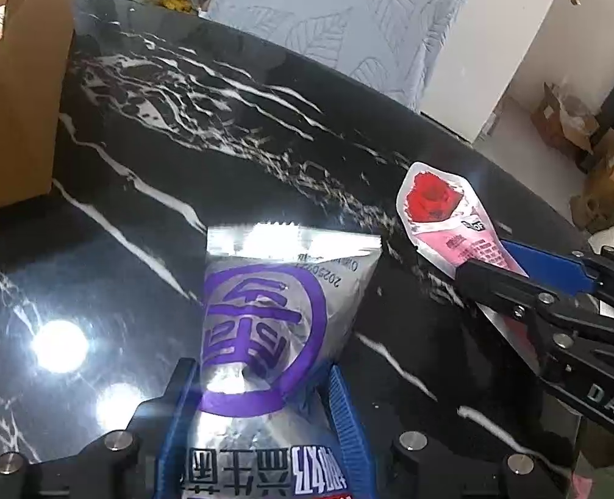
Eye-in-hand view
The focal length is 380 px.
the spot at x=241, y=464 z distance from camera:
0.07 m
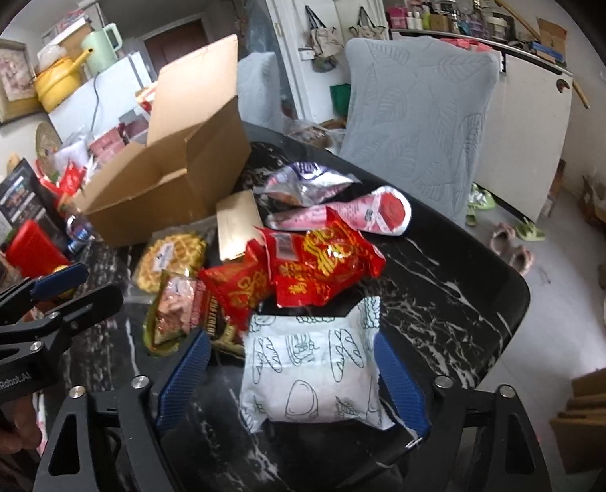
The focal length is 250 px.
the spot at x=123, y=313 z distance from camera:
0.23 m
